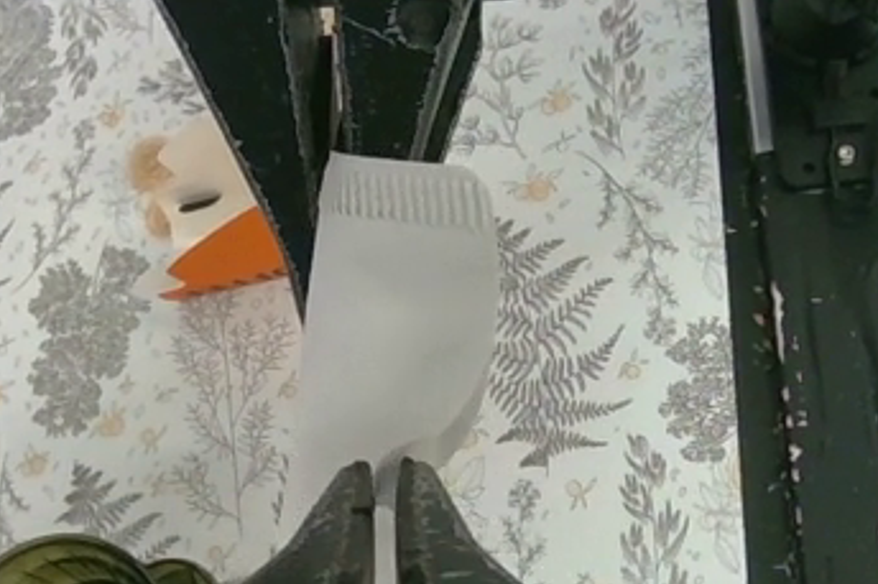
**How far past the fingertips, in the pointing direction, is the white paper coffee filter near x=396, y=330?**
Approximately 1.9 cm

